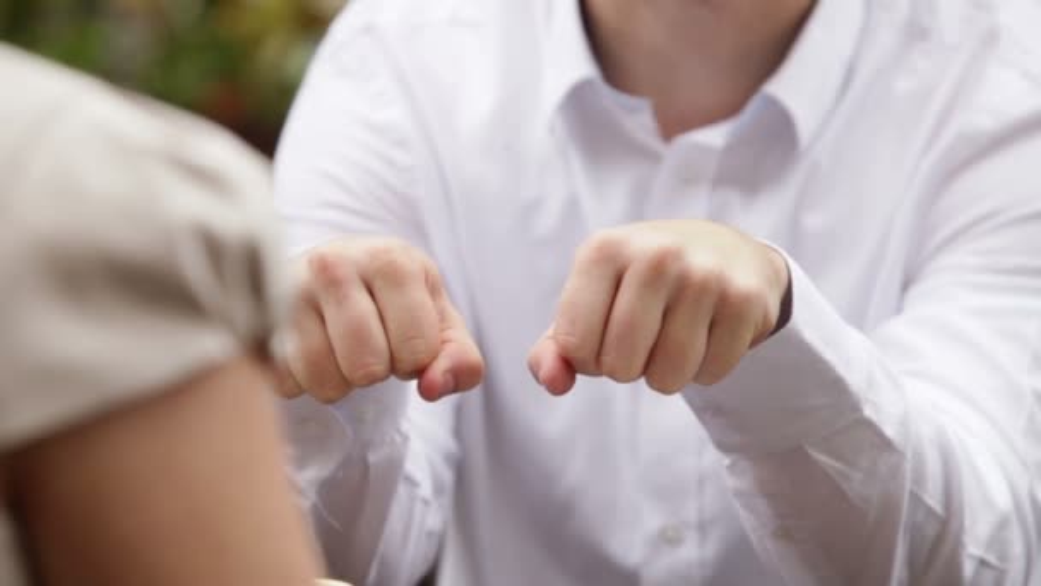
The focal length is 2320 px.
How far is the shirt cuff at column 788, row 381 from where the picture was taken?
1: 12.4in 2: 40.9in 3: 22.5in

2

